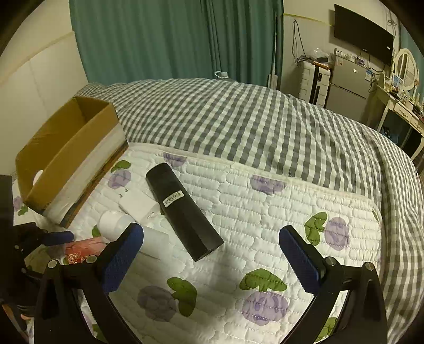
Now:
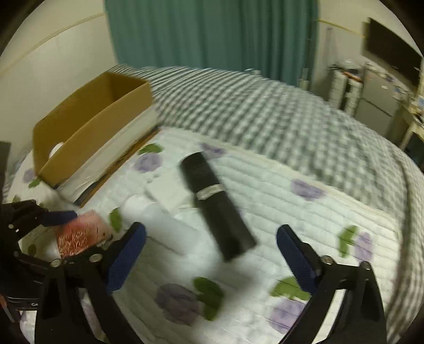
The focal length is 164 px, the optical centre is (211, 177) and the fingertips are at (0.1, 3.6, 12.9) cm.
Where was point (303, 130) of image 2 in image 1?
[260, 127]
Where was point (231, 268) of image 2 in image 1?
[200, 266]
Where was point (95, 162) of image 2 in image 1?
[73, 184]
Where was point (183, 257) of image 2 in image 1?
[157, 261]
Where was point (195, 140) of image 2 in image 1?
[158, 152]
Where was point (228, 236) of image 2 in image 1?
[194, 237]
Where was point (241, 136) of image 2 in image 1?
[199, 143]
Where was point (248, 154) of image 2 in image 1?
[207, 159]
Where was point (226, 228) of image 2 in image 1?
[192, 230]
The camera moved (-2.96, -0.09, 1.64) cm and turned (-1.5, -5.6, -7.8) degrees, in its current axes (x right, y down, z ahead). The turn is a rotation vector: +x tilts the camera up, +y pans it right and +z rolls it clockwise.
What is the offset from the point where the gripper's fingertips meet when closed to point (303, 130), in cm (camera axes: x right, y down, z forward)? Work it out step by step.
Match in image 1: (260, 127)
Lens distortion: too large to triangulate
Estimated depth ≈ 22.2 cm
Right of the camera ≈ 14.5 cm
Down from the camera ≈ -7.4 cm
From the fingertips = (right, down, depth) − fingertips = (14.5, -7.4, 22.2) − (0.1, 3.6, 12.9) = (14.4, -11.0, 9.3) cm
Between the fingers? no
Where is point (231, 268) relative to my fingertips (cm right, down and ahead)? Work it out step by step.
Match in image 1: (200, 266)
Lens distortion: too large to triangulate
Estimated depth ≈ 14.9 cm
Right of the camera ≈ 2.0 cm
Down from the camera ≈ 9.3 cm
From the fingertips = (right, down, depth) − fingertips = (2.0, 9.3, 14.9) − (0.1, 3.6, 12.9) = (1.9, 5.7, 2.0) cm
Between the fingers? no
